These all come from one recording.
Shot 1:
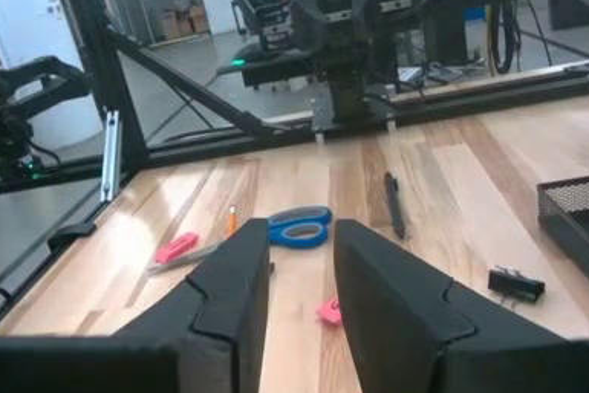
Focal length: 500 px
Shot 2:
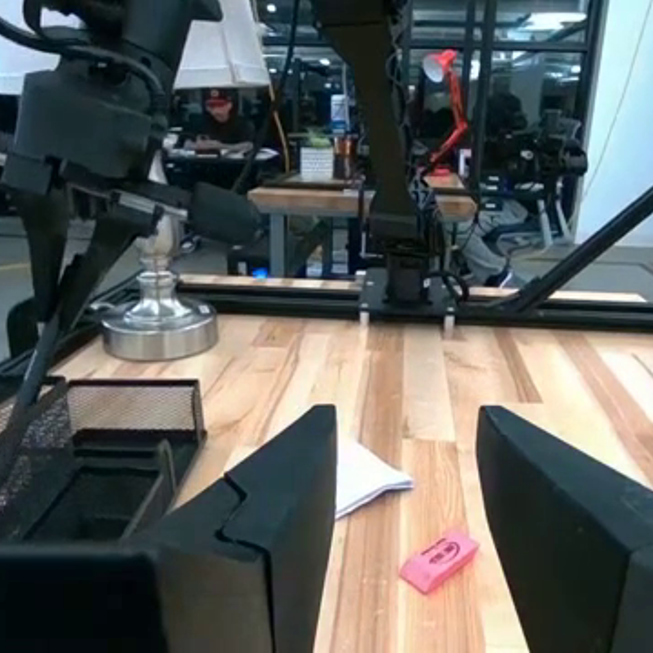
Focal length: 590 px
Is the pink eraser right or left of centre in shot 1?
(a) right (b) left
b
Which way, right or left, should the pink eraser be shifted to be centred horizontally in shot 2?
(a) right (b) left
b
